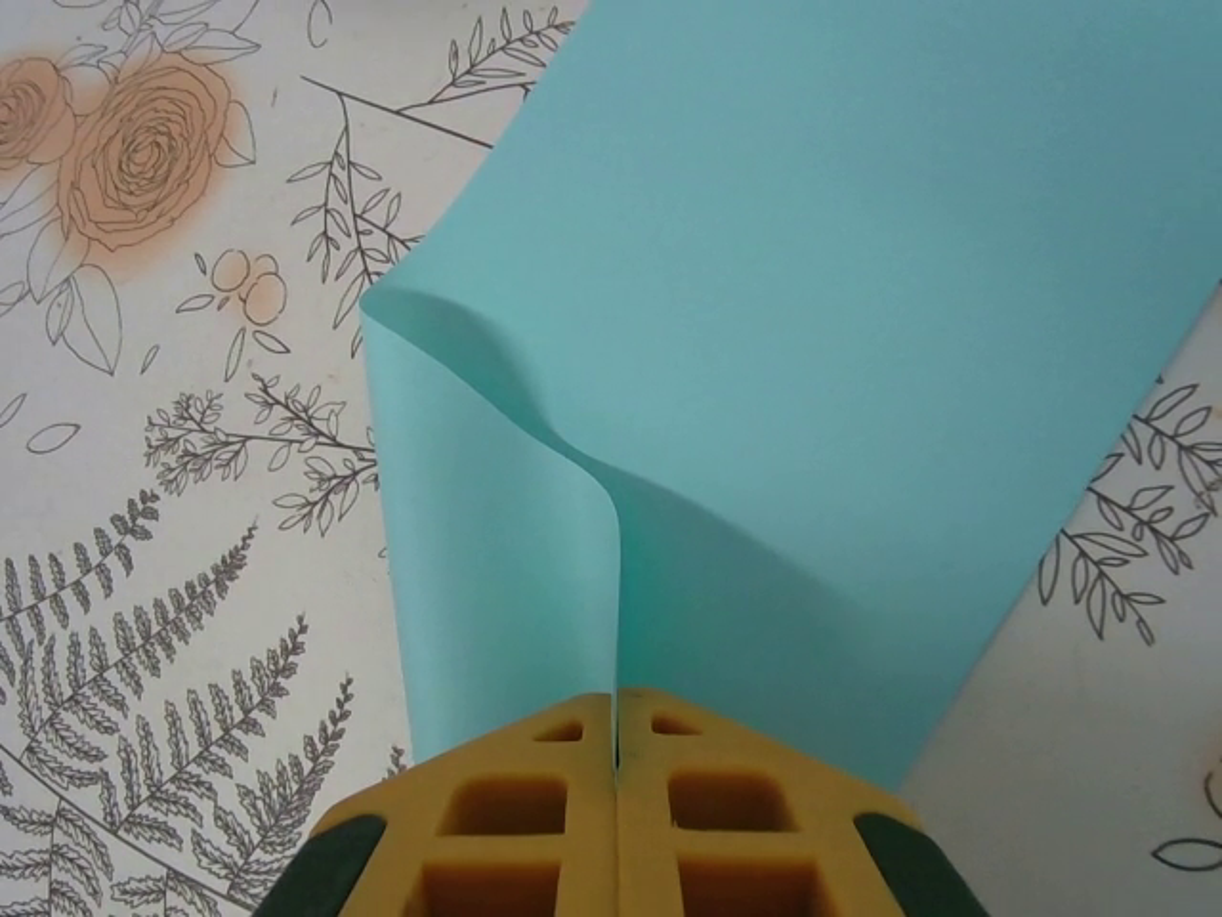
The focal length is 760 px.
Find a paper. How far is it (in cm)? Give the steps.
Location: (875, 253)
Opposite edges: (372, 387), (1139, 395)
Size in the image = sqrt((1139 - 372)^2 + (395 - 387)^2) = 767 px
Real size: about 10.1 cm
Distance = focal length * real size / size in the image = 760 * 10.1 / 767 = 10.0 cm
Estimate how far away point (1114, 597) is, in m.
0.084
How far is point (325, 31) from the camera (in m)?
0.138
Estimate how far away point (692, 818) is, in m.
0.074
